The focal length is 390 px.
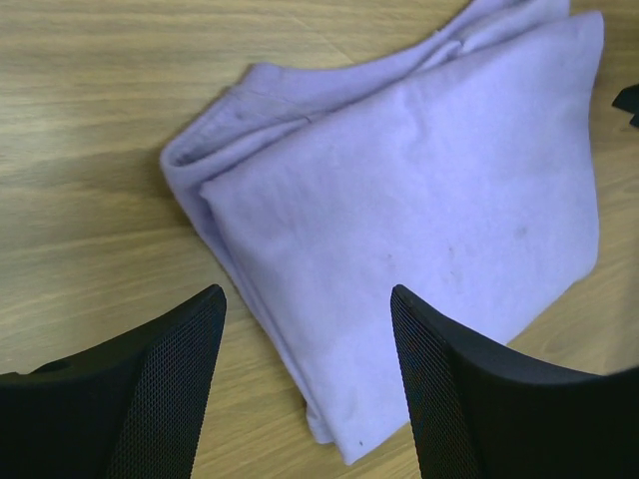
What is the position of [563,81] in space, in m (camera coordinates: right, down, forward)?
(0.148, -0.100, 0.237)

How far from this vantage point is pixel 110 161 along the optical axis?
164 millimetres

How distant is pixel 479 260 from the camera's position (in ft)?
0.832

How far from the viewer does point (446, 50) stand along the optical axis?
212mm

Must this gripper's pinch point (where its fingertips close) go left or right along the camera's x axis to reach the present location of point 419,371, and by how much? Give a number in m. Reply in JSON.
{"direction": "right", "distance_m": 0.033}

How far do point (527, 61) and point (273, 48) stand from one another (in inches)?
5.67

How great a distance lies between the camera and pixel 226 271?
0.661 ft

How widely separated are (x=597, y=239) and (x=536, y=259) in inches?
2.70

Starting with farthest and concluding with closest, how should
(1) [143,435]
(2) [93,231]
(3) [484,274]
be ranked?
(3) [484,274]
(2) [93,231]
(1) [143,435]

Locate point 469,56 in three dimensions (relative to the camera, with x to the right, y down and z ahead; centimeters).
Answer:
(8.0, -10.2, 21.0)

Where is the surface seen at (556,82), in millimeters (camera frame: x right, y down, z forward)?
(142, -98, 235)

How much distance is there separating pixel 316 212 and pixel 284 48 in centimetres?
7.9

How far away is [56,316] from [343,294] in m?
0.136

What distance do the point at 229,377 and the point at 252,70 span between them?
0.531ft

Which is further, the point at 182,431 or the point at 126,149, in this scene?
the point at 126,149

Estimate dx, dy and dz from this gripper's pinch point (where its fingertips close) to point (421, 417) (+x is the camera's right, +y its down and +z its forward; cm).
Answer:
(3.4, 2.9, -4.3)

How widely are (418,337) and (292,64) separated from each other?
144 mm

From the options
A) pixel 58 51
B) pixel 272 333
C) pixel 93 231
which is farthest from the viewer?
pixel 272 333

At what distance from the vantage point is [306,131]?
17.8cm

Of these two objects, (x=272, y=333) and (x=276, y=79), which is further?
(x=272, y=333)

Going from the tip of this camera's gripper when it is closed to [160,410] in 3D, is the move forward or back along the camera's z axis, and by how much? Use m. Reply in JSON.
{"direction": "back", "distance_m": 0.058}

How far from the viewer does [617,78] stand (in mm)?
311

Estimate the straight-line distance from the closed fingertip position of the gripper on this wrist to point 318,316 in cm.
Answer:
6.4

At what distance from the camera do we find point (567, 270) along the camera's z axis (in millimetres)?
294

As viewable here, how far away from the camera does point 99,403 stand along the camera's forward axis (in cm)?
6.7

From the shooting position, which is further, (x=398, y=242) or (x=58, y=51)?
(x=398, y=242)

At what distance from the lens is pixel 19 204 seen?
0.153 metres
